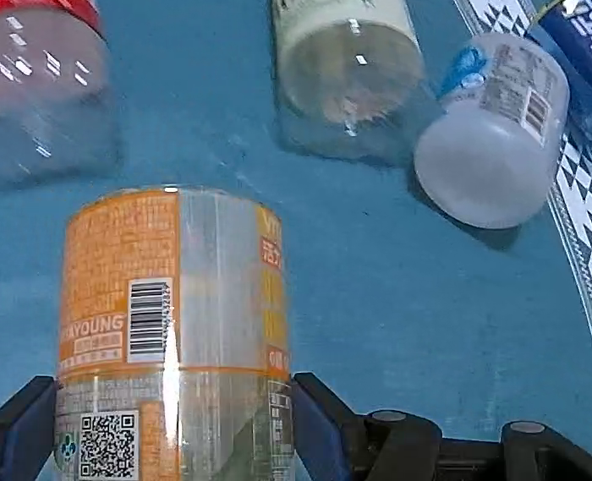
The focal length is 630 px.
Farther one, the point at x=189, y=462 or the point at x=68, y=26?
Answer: The point at x=68, y=26, I'd say.
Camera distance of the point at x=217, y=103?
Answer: 27.4 cm from the camera.
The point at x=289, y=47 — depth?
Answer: Close to 24.8 cm.
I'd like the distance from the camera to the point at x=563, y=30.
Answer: 31.2 cm or so.
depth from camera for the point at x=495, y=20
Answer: 36.9 cm from the camera.
